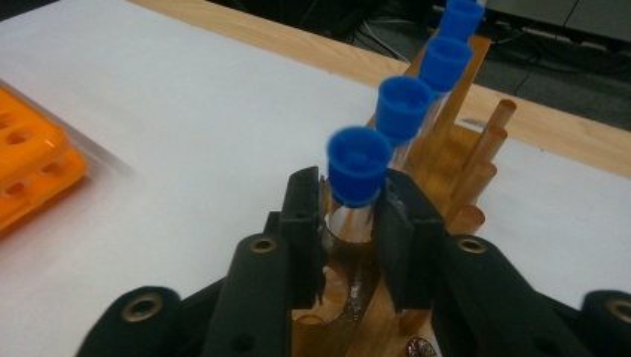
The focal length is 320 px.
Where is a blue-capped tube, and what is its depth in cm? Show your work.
Position in the image: (404, 100)
Edges: (376, 112), (419, 128)
Apparent size = √((419 − 376)² + (128 − 112)²) = 46 px
Real size ≈ 1.4 cm
Distance from the camera = focal length × real size / apparent size = 320 × 1.4 / 46 = 9.7 cm
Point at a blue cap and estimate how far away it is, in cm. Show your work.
Position in the image: (357, 148)
Edges: (360, 127), (360, 206)
Apparent size = 206 − 127 = 79 px
Real size ≈ 1.9 cm
Distance from the camera = focal length × real size / apparent size = 320 × 1.9 / 79 = 7.7 cm
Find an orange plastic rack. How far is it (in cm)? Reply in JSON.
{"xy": [42, 165], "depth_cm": 19.4}
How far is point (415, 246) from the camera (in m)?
0.071
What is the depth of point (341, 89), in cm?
31.1
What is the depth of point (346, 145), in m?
0.074
